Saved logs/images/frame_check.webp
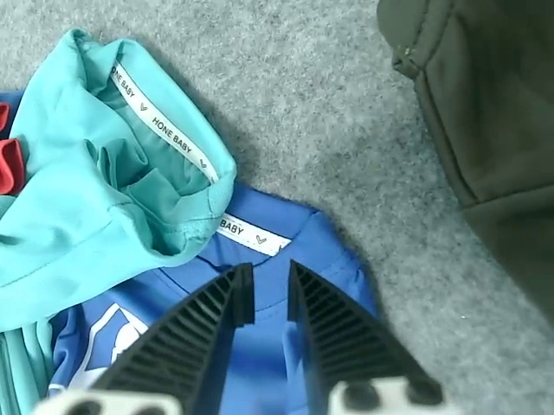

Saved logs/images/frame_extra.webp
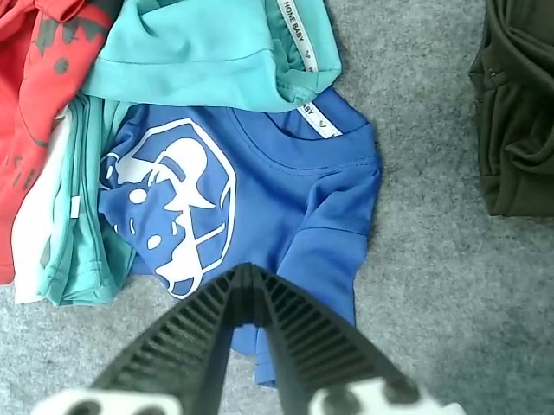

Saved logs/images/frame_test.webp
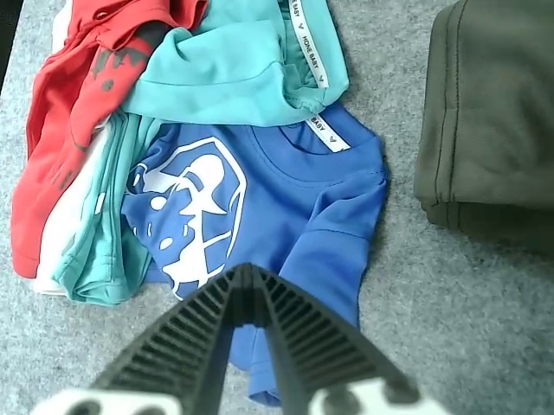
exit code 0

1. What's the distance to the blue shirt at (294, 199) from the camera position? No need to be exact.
27 cm
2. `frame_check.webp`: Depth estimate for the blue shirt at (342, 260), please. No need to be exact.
16 cm
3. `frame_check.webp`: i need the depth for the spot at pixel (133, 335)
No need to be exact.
21 cm
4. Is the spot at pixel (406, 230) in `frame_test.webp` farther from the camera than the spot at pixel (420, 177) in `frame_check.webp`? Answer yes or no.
yes
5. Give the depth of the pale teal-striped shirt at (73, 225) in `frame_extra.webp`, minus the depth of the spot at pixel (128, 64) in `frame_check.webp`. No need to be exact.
5 cm
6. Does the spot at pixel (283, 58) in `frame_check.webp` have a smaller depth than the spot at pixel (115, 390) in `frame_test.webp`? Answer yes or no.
no
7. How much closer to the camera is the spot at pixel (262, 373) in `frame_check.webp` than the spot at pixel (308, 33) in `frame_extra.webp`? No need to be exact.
9 cm
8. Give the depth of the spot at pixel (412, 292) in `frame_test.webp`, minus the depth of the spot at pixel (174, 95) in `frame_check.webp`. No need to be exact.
4 cm
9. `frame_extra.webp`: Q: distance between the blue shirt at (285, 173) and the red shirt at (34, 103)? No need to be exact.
16 cm
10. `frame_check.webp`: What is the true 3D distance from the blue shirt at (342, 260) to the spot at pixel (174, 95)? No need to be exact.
12 cm
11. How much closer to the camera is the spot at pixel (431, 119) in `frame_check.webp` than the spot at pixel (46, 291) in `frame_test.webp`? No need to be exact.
12 cm
